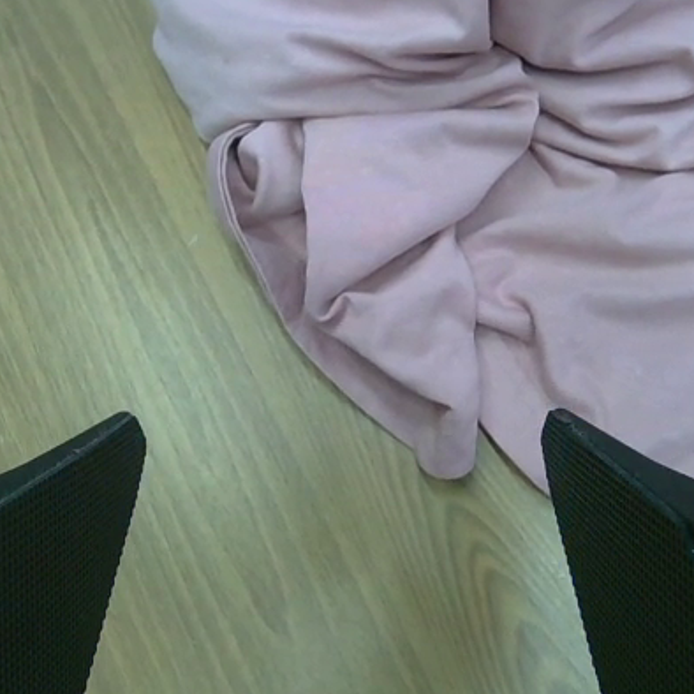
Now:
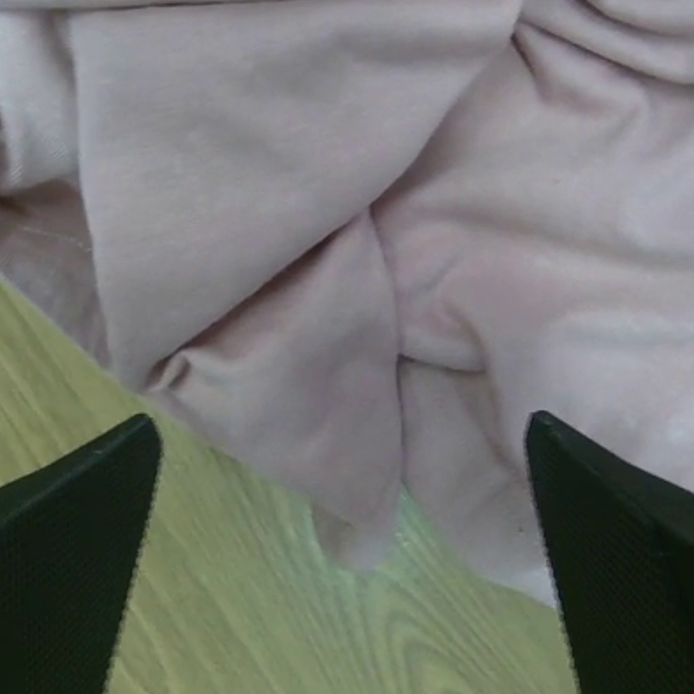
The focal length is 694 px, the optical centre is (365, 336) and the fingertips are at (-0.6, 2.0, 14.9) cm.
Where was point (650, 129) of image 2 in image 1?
[619, 191]
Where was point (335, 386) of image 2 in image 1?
[436, 327]
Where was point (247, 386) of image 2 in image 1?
[384, 308]
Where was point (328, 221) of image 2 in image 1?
[435, 220]
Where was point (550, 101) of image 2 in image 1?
[558, 184]
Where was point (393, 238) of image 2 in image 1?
[469, 253]
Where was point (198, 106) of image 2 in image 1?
[369, 156]
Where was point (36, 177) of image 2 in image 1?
[271, 203]
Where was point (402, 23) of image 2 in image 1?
[476, 122]
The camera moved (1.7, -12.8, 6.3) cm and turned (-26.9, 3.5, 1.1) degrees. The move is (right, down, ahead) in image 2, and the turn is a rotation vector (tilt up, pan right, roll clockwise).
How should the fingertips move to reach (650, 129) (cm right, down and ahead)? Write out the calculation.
Match in image 1: (619, 191)
Lens distortion: small
With the camera's turn undone = (619, 191) rotated by (26.9, -3.5, -1.1) degrees = (621, -217)
Disparity in y = -217 - 129 = -346 px
Pixels from centre = -217 - 336 = -553 px
Depth = (focal length · move down - pixels from centre · move ahead) / disparity = (694 · (-12.8) - (-553) · 6.3) / (-346) = (-8883.2 - (-3483.9)) / (-346) = -5399.3 / (-346) = 15.6 cm
Right of the camera = (x - centre x) · depth / focal length = (650 - 365) · 15.6 / 694 = 6.4 cm
Down from the camera = (y - centre y) · depth / focal length = (129 - 336) · 15.6 / 694 = -4.7 cm
From the fingertips = (right, down, depth) - fingertips = (6.4, -4.7, 15.6) - (-0.6, 2.0, 14.9) = (7.0, -6.7, 0.7) cm
Between the fingers? no
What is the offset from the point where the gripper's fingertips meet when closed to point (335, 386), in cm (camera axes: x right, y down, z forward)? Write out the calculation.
Match in image 1: (436, 327)
Lens distortion: small
With the camera's turn undone = (436, 327) rotated by (26.9, -3.5, -1.1) degrees = (395, -28)
Disparity in y = -28 - 386 = -414 px
Pixels from centre = -28 - 336 = -364 px
Depth = (focal length · move down - pixels from centre · move ahead) / disparity = (694 · (-12.8) - (-364) · 6.3) / (-414) = (-8883.2 - (-2293.2)) / (-414) = -6590 / (-414) = 15.9 cm
Right of the camera = (x - centre x) · depth / focal length = (335 - 365) · 15.9 / 694 = -0.7 cm
Down from the camera = (y - centre y) · depth / focal length = (386 - 336) · 15.9 / 694 = 1.1 cm
From the fingertips = (right, down, depth) - fingertips = (-0.7, 1.1, 15.9) - (-0.6, 2.0, 14.9) = (-0.1, -0.9, 1.0) cm
Between the fingers? maybe
